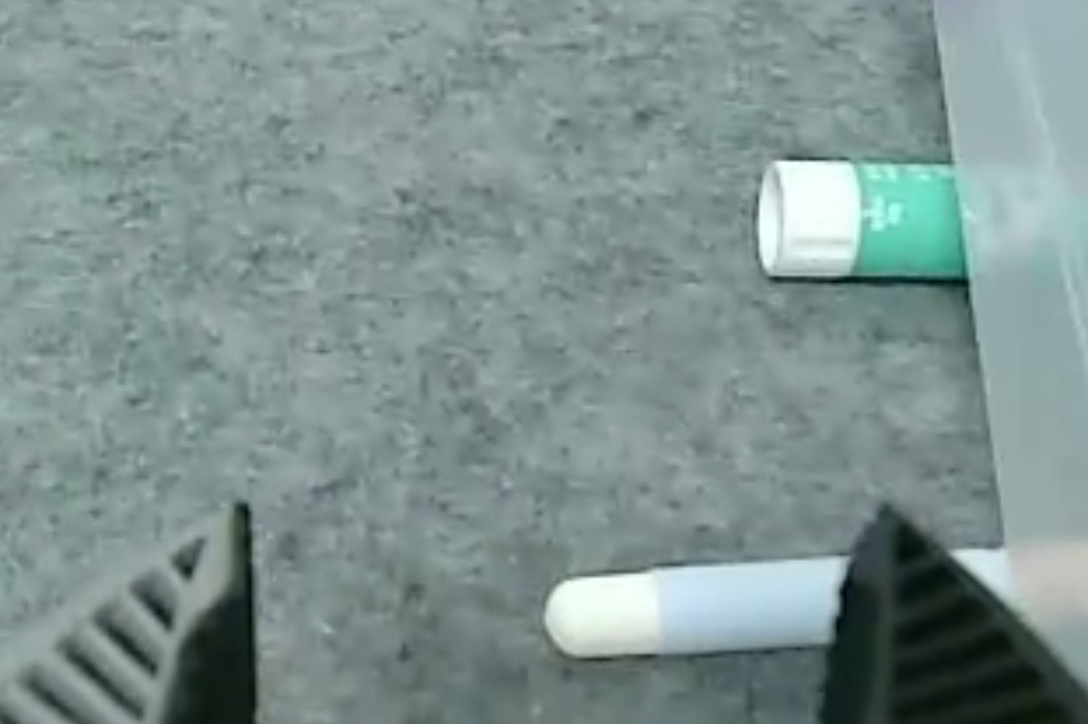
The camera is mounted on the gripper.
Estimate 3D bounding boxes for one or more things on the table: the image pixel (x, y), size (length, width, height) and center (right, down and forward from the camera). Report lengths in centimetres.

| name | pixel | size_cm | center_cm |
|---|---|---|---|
| green glue stick | [813, 218] | [3.3, 1.5, 1.7] | [5.3, -2.2, 27.6] |

